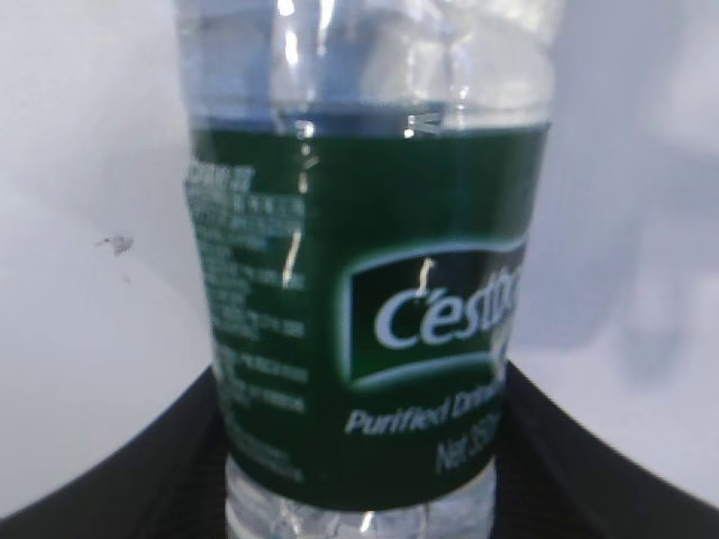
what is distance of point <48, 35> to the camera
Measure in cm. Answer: about 12cm
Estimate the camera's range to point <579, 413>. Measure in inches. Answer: about 6in
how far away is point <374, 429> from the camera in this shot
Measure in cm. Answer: about 8cm
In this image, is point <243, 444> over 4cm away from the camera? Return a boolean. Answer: true
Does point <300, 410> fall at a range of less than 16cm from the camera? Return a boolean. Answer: true
